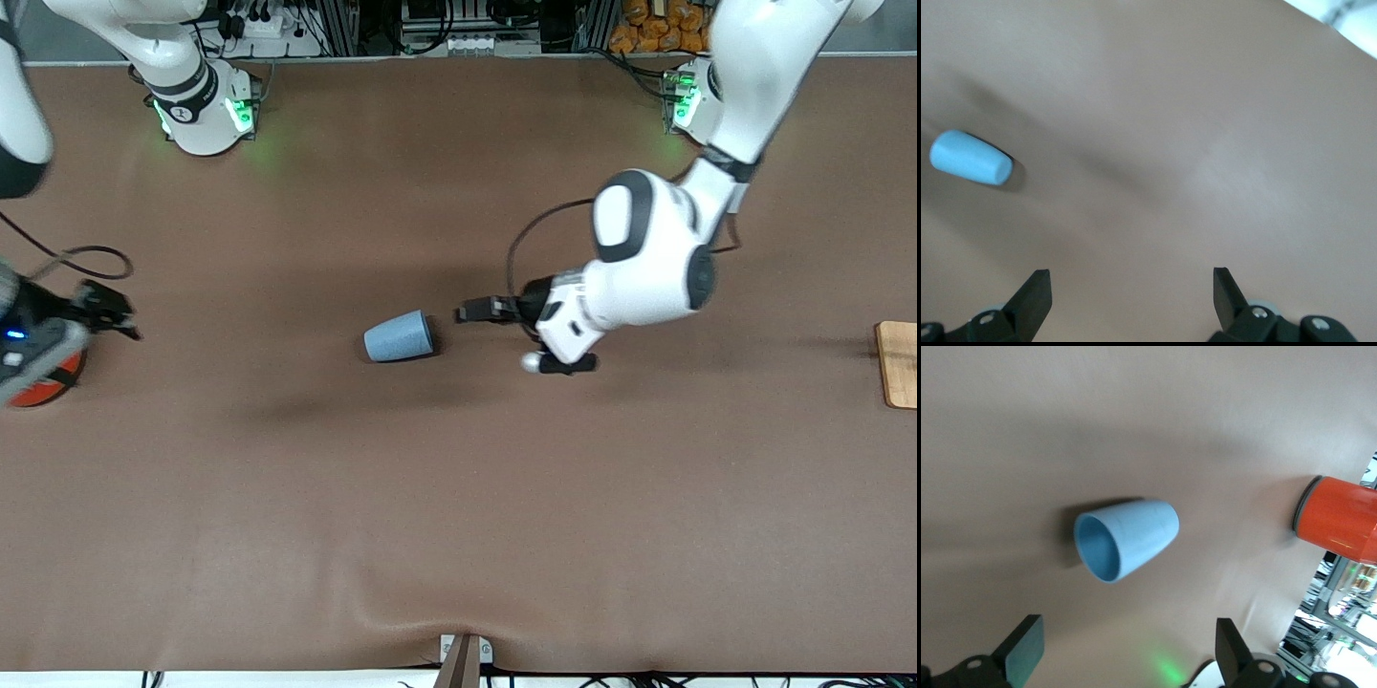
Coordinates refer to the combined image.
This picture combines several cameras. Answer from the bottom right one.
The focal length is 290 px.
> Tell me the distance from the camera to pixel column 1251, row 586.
Around 74.1 cm
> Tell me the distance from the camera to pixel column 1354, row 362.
Around 63.7 cm
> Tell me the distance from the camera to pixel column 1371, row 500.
Around 66.1 cm
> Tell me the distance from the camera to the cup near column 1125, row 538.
Around 27.8 cm
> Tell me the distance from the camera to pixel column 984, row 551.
Around 25.6 cm
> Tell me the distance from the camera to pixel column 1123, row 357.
Around 27.7 cm
